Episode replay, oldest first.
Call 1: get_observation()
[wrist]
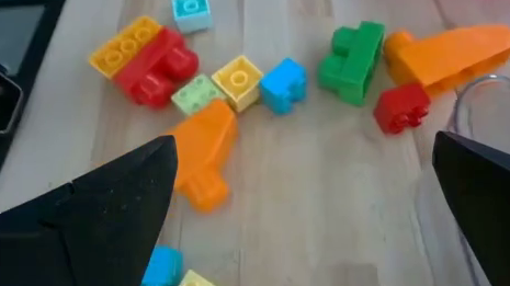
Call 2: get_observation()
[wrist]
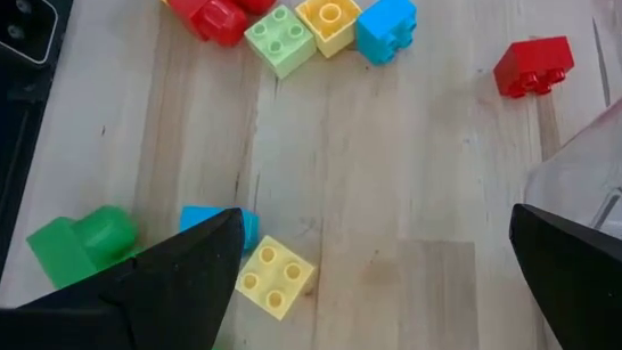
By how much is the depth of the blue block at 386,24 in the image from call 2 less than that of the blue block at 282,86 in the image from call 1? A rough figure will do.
51 mm
